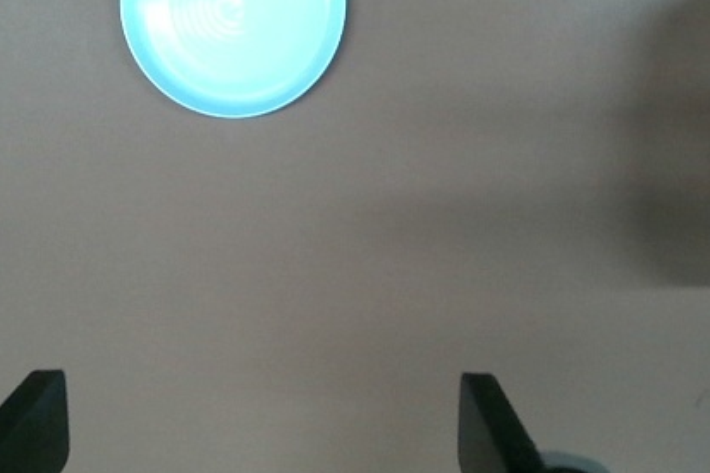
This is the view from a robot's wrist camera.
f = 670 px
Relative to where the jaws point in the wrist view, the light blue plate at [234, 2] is 157 mm up.
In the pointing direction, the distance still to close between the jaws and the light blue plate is 406 mm.
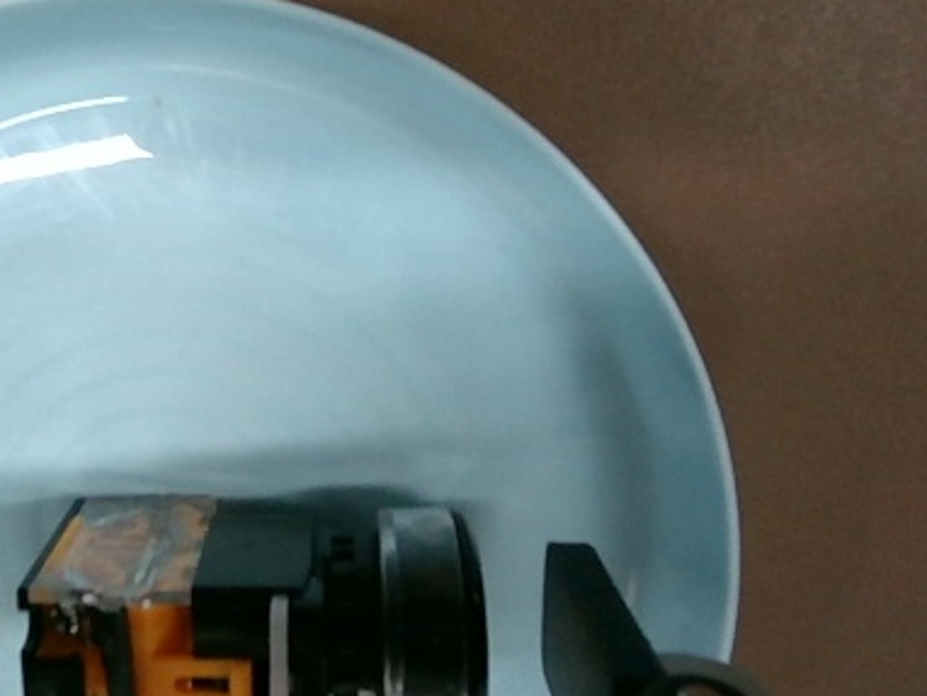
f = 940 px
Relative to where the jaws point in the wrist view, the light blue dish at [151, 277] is 57 mm up.
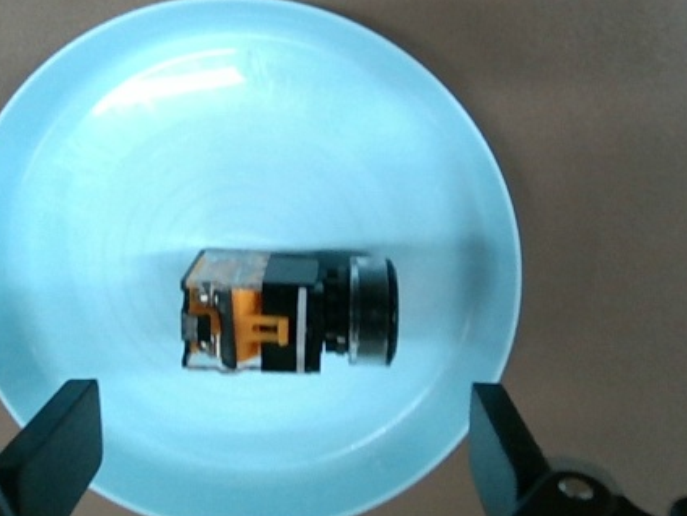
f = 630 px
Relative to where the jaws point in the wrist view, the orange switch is 20 mm up.
